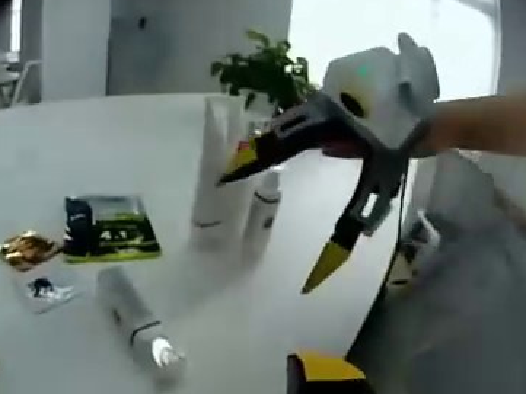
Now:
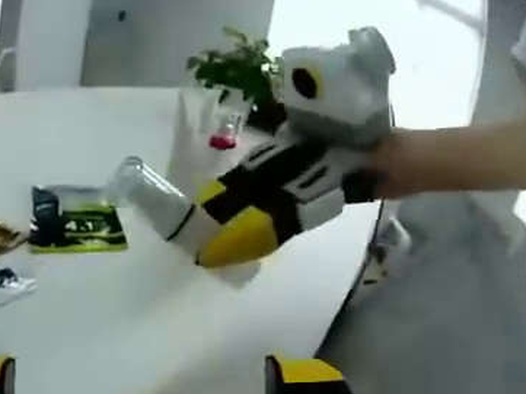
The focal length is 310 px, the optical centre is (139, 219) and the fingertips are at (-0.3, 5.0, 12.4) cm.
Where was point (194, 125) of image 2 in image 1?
[222, 132]
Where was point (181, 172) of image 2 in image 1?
[211, 178]
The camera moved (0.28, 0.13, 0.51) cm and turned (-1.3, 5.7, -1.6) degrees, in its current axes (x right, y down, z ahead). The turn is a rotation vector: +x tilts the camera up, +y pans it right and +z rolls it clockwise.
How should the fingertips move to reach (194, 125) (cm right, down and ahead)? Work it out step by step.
In image 1: (222, 132)
Lens distortion: small
Without the rotation = (222, 132) rotated by (1.3, -5.7, 1.6) degrees = (193, 128)
Shift in y = 128 − 125 = 3 px, too small to triangulate
Depth ≈ 31.3 cm
Right of the camera ≈ 5.8 cm
Down from the camera ≈ -10.0 cm
From the fingertips = (right, down, depth) − fingertips = (5.8, -10.0, 31.3) − (-0.3, 5.0, 12.4) = (6.1, -15.0, 18.9) cm
Is that point where the fingertips would close? no
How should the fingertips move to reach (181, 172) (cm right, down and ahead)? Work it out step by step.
In image 1: (211, 178)
Lens distortion: small
Without the rotation = (211, 178) rotated by (1.3, -5.7, 1.6) degrees = (180, 173)
Shift in x = 180 − 181 = -1 px, too small to triangulate
Depth ≈ 34.1 cm
Right of the camera ≈ 4.7 cm
Down from the camera ≈ -5.3 cm
From the fingertips = (right, down, depth) − fingertips = (4.7, -5.3, 34.1) − (-0.3, 5.0, 12.4) = (5.0, -10.3, 21.7) cm
Is that point where the fingertips would close? no
